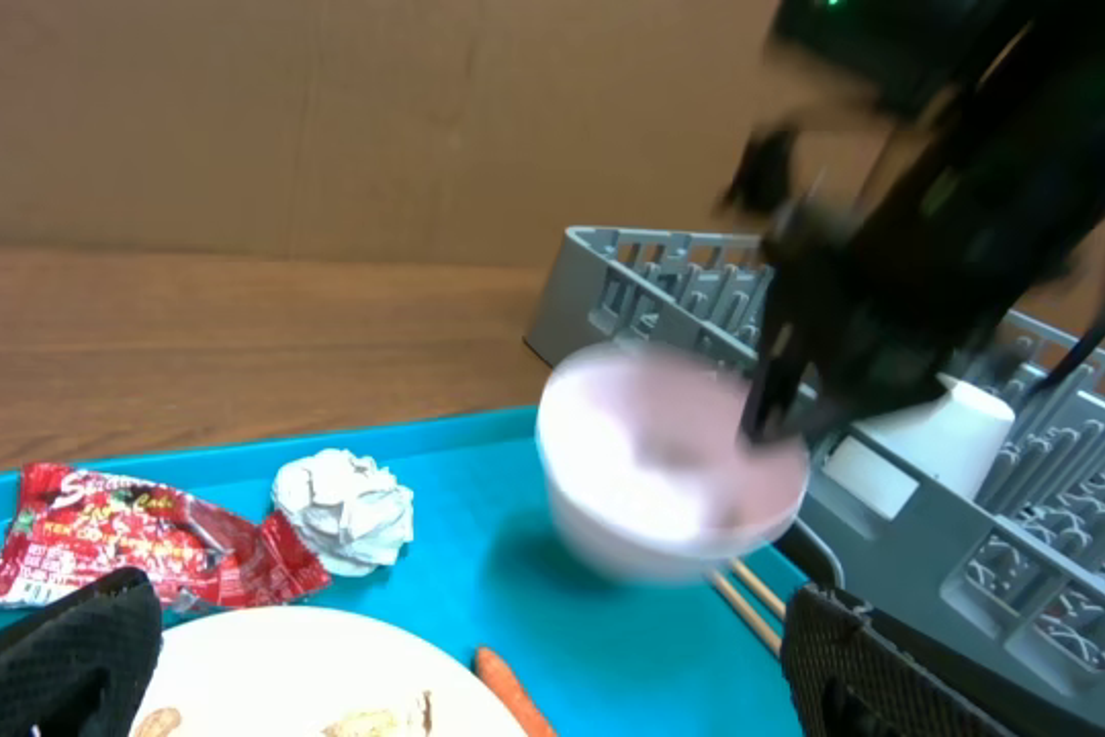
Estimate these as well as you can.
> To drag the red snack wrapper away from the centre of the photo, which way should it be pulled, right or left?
left
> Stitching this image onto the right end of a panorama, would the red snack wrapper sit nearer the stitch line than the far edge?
yes
